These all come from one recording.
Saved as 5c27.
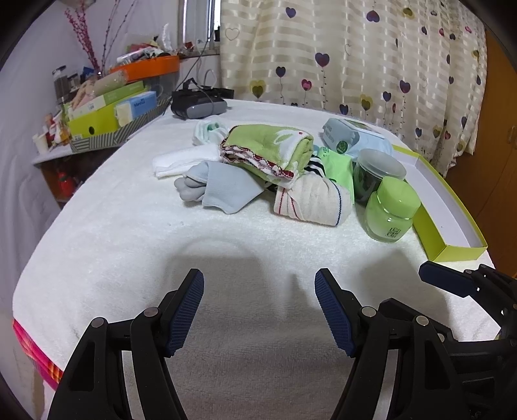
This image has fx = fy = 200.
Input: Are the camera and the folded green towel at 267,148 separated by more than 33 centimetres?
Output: No
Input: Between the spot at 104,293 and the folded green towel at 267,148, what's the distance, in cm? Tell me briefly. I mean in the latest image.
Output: About 20.6 centimetres.
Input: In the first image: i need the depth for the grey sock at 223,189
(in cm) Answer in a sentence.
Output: The grey sock at 223,189 sits about 19.3 centimetres away.
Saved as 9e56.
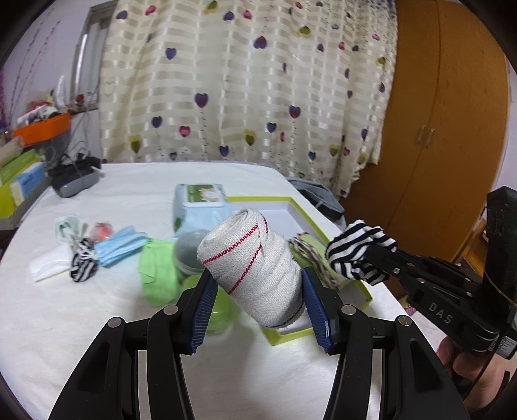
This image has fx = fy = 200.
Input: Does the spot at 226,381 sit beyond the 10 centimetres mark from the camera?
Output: Yes
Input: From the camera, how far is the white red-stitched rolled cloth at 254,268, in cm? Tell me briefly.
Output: Looks like 9.8 centimetres.
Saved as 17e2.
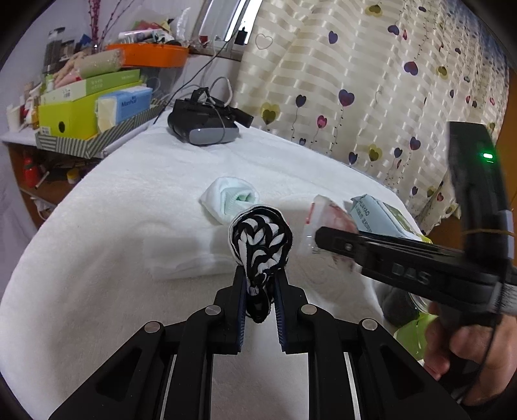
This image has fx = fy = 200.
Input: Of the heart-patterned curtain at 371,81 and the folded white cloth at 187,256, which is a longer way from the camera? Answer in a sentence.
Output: The heart-patterned curtain is the farther one.
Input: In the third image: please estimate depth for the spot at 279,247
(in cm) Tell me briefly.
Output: Roughly 12.1 centimetres from the viewpoint.
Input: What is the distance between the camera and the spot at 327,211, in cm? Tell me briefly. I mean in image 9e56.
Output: 76.3 centimetres from the camera.
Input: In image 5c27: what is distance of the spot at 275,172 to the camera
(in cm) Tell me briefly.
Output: Roughly 16.8 centimetres from the viewpoint.
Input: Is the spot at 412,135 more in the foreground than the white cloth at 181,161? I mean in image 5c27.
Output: No
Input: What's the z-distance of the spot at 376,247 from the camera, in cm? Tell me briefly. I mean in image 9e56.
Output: Around 15.7 centimetres.
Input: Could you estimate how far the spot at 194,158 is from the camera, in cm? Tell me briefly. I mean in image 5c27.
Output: Roughly 26.0 centimetres.
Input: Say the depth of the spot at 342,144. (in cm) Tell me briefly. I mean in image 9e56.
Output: 96.7 centimetres from the camera.
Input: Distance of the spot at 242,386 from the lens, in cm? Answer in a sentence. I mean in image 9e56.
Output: It's roughly 15.0 centimetres from the lens.
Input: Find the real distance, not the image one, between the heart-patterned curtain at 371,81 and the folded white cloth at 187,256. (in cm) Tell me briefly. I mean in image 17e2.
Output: Best guess: 75.5 centimetres.
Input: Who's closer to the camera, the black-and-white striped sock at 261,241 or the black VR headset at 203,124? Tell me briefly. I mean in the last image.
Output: Going with the black-and-white striped sock.
